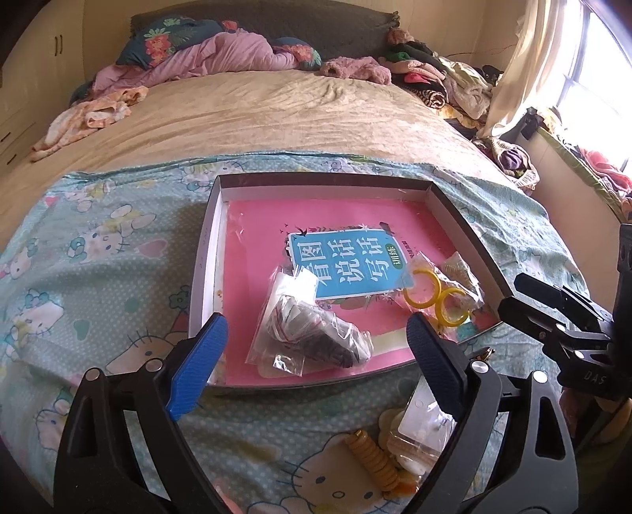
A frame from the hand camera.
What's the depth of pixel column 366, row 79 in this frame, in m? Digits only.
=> 1.114
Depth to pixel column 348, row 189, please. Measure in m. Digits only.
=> 0.309
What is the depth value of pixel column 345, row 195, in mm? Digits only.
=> 311
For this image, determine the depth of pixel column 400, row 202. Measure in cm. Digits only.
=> 33.3
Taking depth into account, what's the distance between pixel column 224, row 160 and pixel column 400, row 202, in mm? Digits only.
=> 276
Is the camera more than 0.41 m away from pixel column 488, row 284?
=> no
